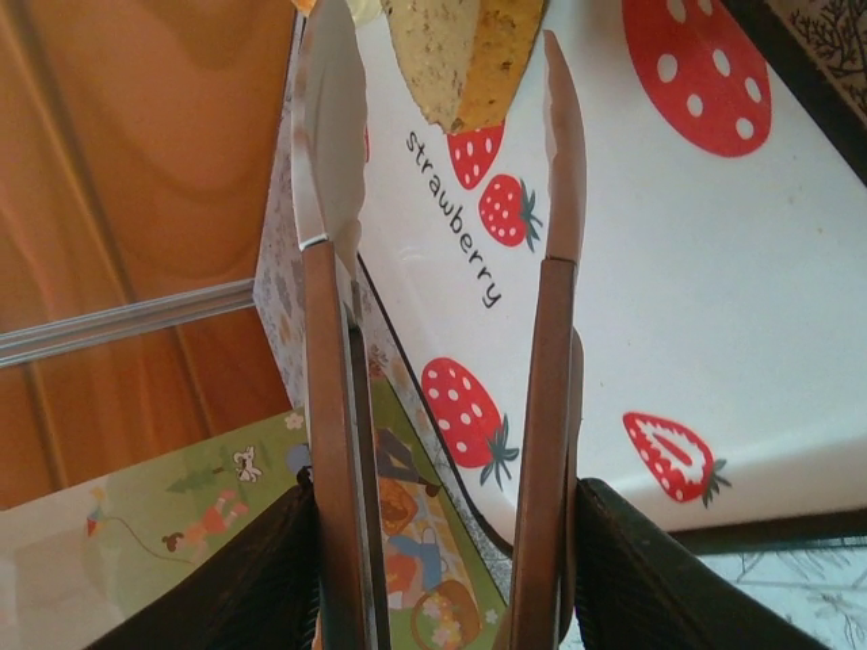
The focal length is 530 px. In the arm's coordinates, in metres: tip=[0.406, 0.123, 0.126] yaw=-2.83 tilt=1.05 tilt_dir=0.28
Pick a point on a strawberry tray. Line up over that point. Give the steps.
Strawberry tray: at (721, 312)
Where the gripper would land: (788, 355)
Gap right in the picture: about -0.021 m
Gap up in the picture: about 0.006 m
Picture right, in the arm's axes = (cos(yaw), sin(yaw)) = (cos(-2.83), sin(-2.83)) = (-0.952, -0.307)
Picture up, in the arm's axes = (-sin(yaw), cos(yaw)) = (0.307, -0.952)
Move = gap right * picture right + gap up * picture up = -0.021 * (-0.952, -0.307) + 0.006 * (0.307, -0.952) = (0.022, 0.001) m
Goal = tip + move = (0.406, 0.123) + (0.022, 0.001) = (0.428, 0.124) m
Distance to move = sqrt(0.022^2 + 0.001^2) = 0.022 m
Lined up before moving (within 0.02 m)? 0.022 >= 0.02, so no
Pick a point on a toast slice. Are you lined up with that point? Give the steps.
Toast slice: at (462, 50)
Where the gripper would land: (788, 355)
Gap right in the picture: about -0.116 m
Gap up in the picture: about 0.079 m
Picture right, in the arm's axes = (cos(yaw), sin(yaw)) = (cos(-2.83), sin(-2.83)) = (-0.952, -0.307)
Picture up, in the arm's axes = (-sin(yaw), cos(yaw)) = (0.307, -0.952)
Move = gap right * picture right + gap up * picture up = -0.116 * (-0.952, -0.307) + 0.079 * (0.307, -0.952) = (0.135, -0.040) m
Goal = tip + move = (0.406, 0.123) + (0.135, -0.040) = (0.541, 0.083) m
Distance to move = sqrt(0.135^2 + (-0.040)^2) = 0.141 m
Lined up (within 0.02 m)? 0.141 >= 0.02, so no
